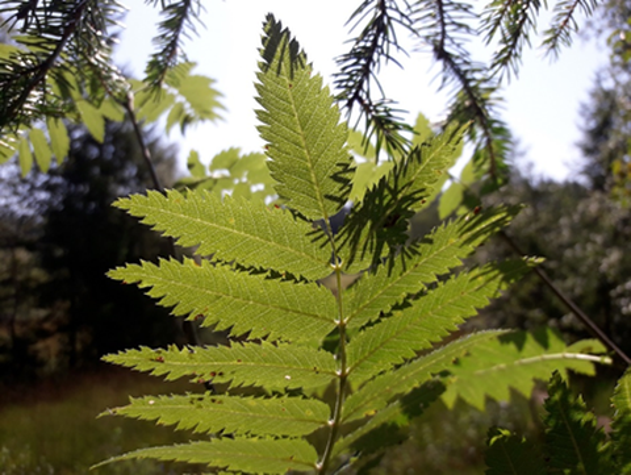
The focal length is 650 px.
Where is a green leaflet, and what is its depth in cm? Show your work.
Pixel: (235, 365)
Edges: (104, 359), (333, 370)
Size in pixels = √((333 - 104)² + (370 - 359)²) = 229 px
Actual size ≈ 4.9 cm
Distance from the camera = focal length × actual size / size in pixels = 650 × 4.9 / 229 = 13.9 cm
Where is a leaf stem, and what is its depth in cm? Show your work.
Pixel: (341, 369)
Edges: (325, 471), (330, 234)
Size in pixels = √((330 - 325)² + (471 - 234)²) = 237 px
Actual size ≈ 5.4 cm
Distance from the camera = focal length × actual size / size in pixels = 650 × 5.4 / 237 = 14.8 cm
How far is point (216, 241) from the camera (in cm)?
13.1
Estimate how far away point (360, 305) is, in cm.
14.0
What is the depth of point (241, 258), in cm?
13.3
